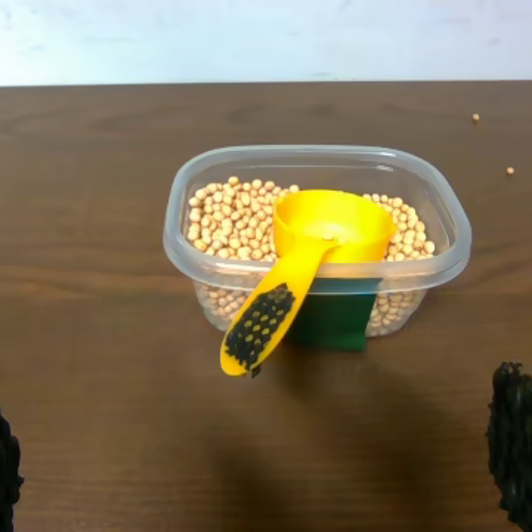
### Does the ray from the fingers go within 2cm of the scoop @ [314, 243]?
no

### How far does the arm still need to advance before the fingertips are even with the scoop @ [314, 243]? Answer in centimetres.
14.3cm

